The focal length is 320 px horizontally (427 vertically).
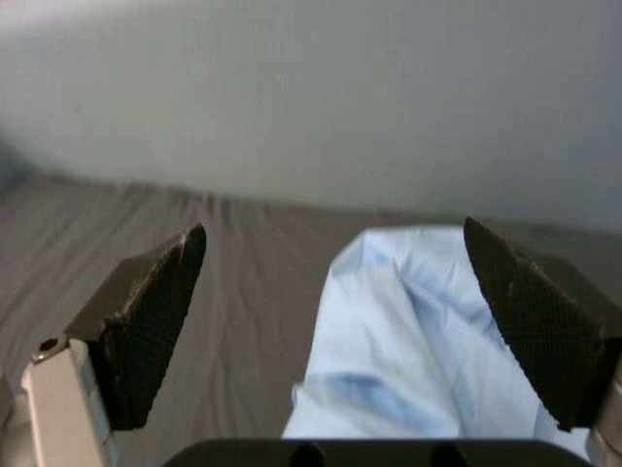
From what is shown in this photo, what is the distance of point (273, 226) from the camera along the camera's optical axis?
2.232ft

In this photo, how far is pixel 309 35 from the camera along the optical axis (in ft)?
1.58

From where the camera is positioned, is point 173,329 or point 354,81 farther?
point 354,81

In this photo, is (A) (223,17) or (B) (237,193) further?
(B) (237,193)

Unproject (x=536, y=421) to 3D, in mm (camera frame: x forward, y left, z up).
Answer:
(305, -222, -135)

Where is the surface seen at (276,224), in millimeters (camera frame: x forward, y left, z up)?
(683, 66, 17)

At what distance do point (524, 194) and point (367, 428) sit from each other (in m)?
0.39

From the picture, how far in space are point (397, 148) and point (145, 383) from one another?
0.51 m

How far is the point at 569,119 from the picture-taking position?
1.366 ft

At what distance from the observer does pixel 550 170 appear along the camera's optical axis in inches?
18.34

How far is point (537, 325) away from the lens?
8.6 cm

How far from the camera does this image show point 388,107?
0.50 meters

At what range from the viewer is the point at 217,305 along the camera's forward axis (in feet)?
1.97

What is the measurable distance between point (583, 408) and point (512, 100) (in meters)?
0.45

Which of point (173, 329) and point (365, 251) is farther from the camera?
point (365, 251)

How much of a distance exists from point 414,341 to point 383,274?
0.268 feet

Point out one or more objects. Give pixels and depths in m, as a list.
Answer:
- shirt [398,359]: 0.338 m

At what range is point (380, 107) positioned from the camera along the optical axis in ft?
1.66
